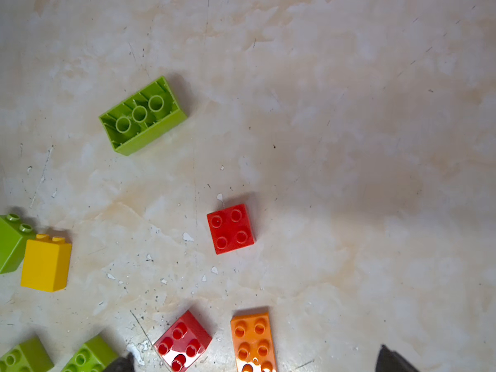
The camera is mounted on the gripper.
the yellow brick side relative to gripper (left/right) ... left
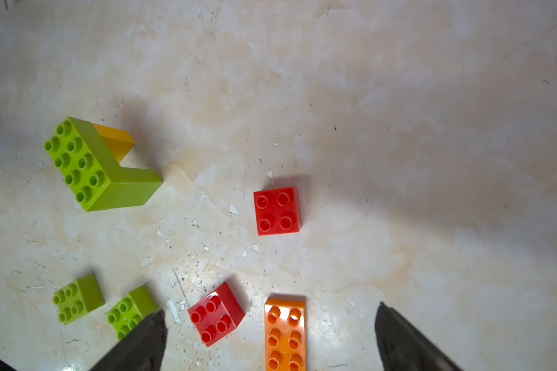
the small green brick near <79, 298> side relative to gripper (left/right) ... left
